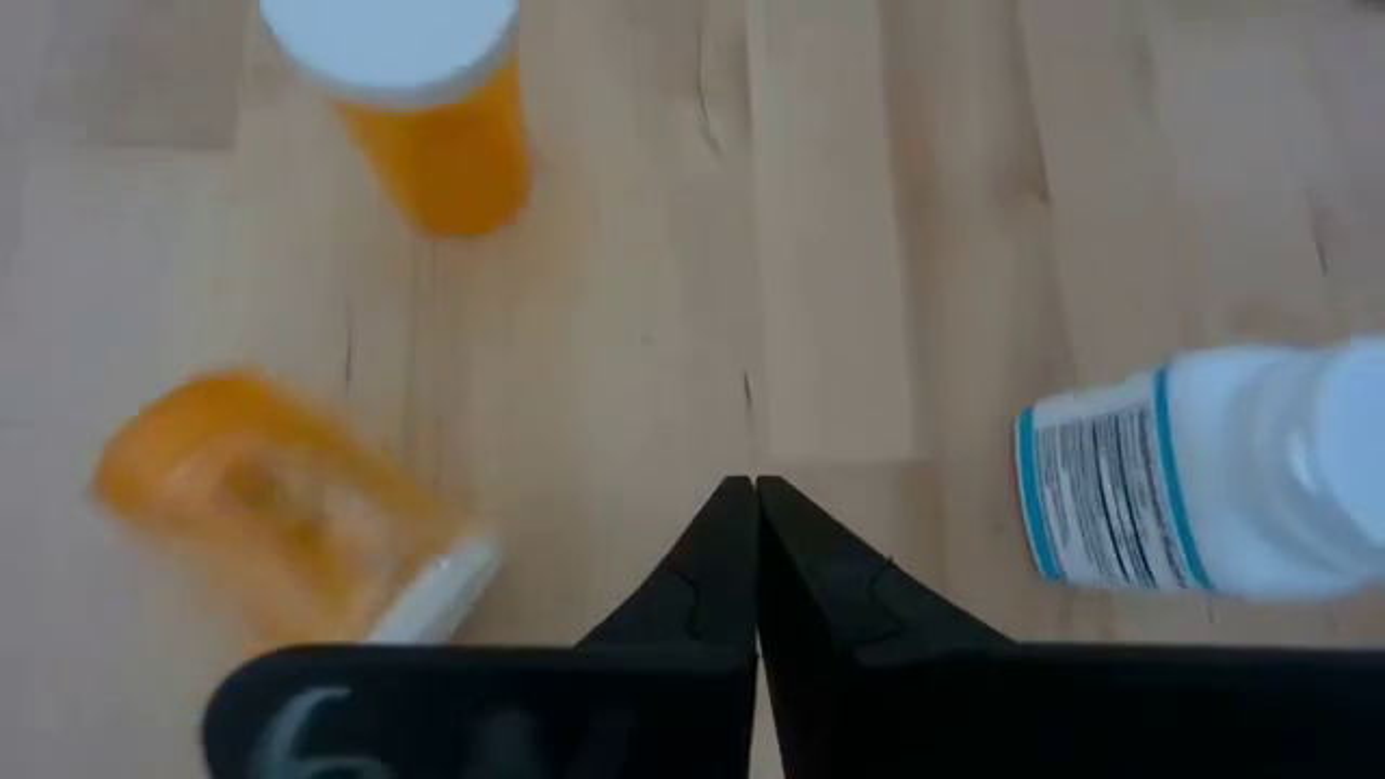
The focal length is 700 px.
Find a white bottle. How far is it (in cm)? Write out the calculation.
Location: (1212, 498)
Opposite edges: (1198, 351), (1207, 591)
Size in the image = sqrt((1207 - 1198)^2 + (591 - 351)^2) = 240 px
True size: about 4.9 cm
Depth = focal length * true size / size in the image = 700 * 4.9 / 240 = 14.3 cm
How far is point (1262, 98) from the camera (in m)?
0.234
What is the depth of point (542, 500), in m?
0.172
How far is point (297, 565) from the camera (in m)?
0.129
